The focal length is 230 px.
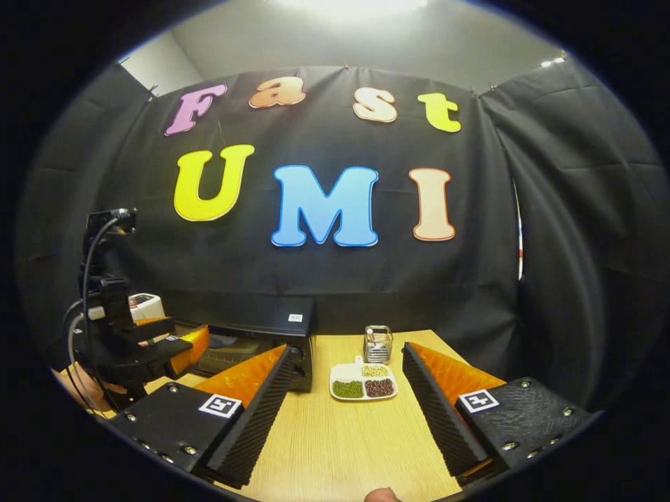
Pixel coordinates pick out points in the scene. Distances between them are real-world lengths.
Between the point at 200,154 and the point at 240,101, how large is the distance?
311mm

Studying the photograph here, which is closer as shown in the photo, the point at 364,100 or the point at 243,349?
the point at 243,349

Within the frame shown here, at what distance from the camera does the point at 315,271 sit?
70.2 centimetres

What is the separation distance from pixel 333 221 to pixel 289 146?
0.339 meters

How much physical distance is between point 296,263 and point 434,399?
64.7 cm

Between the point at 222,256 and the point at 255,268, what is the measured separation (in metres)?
0.131

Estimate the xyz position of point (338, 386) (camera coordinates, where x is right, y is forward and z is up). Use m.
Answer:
(0.004, 0.418, -0.346)

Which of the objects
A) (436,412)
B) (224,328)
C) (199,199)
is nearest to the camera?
(436,412)

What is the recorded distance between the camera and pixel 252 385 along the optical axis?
0.287 feet

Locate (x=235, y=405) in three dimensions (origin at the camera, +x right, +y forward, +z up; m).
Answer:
(-0.041, 0.062, -0.069)

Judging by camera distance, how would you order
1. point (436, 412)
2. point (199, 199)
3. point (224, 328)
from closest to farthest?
point (436, 412) → point (224, 328) → point (199, 199)

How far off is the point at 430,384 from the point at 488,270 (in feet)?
2.722

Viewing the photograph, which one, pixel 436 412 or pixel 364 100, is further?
pixel 364 100

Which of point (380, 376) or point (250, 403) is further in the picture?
point (380, 376)

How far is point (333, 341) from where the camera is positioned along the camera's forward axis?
2.216 ft

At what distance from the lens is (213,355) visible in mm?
378

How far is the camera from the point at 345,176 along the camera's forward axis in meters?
0.688

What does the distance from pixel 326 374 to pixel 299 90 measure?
1.117 metres

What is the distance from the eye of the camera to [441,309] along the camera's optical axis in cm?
72.5

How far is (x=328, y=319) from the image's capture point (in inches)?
27.91

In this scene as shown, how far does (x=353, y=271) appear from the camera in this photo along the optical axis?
0.705 m

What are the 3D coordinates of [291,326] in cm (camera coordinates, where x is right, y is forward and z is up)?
(-8.7, 41.2, -16.8)

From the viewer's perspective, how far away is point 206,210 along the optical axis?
67.5 centimetres
